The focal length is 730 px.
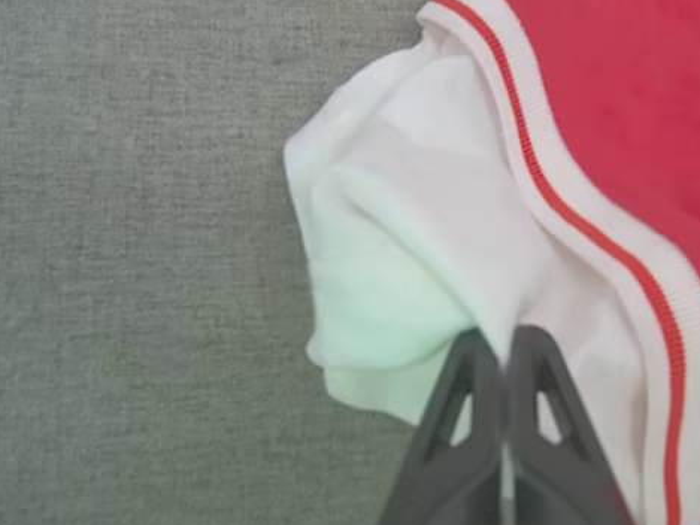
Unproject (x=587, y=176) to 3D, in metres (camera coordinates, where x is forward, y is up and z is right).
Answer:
(0.158, 0.019, 0.053)

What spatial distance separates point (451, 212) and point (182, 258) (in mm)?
73

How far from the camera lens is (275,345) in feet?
0.549

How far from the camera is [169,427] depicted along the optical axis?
16.5cm

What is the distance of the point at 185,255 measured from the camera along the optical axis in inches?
6.74

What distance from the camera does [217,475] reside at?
0.164 meters

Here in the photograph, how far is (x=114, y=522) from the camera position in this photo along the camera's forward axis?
0.537 feet

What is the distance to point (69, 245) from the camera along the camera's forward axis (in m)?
0.173

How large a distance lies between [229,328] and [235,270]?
0.042 feet

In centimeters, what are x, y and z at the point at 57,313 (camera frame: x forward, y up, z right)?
(17.0, -1.0, -6.0)

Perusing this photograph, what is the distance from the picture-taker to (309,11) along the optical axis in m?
0.184

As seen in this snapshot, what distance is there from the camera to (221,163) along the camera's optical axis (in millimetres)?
175

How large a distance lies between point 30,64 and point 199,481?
0.101 metres

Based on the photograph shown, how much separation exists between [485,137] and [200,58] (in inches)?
2.81

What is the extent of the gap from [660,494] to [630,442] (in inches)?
0.51

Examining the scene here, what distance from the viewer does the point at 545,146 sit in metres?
0.159

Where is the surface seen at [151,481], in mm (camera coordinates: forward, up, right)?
(164, -45, -40)
